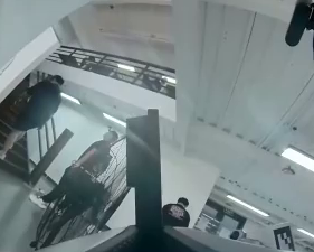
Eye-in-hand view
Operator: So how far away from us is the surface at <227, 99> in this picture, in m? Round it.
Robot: 2.25 m
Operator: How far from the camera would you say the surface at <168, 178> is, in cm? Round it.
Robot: 355 cm
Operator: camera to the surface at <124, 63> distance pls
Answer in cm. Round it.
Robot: 429 cm
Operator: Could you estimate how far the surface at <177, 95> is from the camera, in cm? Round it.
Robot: 239 cm
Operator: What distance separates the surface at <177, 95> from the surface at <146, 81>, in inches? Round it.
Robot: 71 in
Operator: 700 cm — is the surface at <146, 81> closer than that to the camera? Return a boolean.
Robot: true
